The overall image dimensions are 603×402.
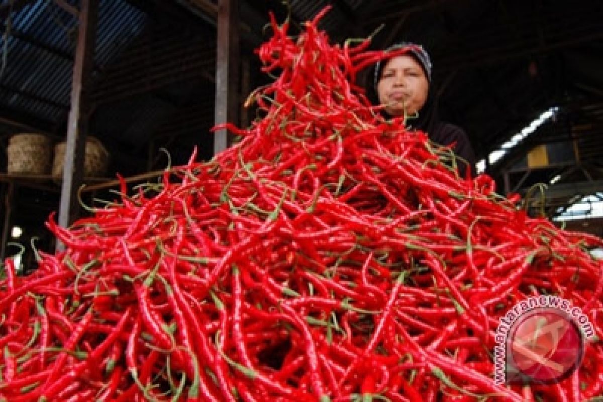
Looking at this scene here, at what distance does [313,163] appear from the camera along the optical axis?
1.64 meters

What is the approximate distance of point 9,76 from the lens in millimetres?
7055

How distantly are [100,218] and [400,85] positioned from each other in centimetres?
145

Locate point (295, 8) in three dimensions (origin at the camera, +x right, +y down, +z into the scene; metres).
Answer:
(-0.06, -1.93, 5.27)

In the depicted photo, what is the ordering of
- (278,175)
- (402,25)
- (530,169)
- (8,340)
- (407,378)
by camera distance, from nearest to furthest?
(407,378) < (8,340) < (278,175) < (402,25) < (530,169)

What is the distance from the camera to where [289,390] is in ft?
3.43

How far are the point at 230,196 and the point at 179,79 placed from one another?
5354mm

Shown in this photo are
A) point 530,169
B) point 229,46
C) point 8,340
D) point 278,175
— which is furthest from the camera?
point 530,169

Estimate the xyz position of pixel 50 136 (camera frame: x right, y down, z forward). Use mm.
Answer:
(-3421, -880, 7168)

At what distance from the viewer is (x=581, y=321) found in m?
1.18

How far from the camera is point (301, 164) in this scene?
166 cm

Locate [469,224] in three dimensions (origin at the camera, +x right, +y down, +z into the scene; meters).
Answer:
(0.48, 0.07, 1.50)

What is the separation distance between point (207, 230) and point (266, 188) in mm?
206

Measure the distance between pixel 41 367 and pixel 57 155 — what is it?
20.9 ft

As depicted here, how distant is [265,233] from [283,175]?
42cm

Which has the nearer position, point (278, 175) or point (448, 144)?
point (278, 175)

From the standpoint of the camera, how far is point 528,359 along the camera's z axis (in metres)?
1.11

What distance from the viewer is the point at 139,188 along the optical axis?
1741 mm

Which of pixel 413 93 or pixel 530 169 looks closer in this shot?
pixel 413 93

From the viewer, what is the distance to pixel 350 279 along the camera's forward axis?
1.35 m

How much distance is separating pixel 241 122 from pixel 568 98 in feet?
35.5

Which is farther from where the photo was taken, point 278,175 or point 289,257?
point 278,175

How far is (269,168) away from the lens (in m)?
1.69
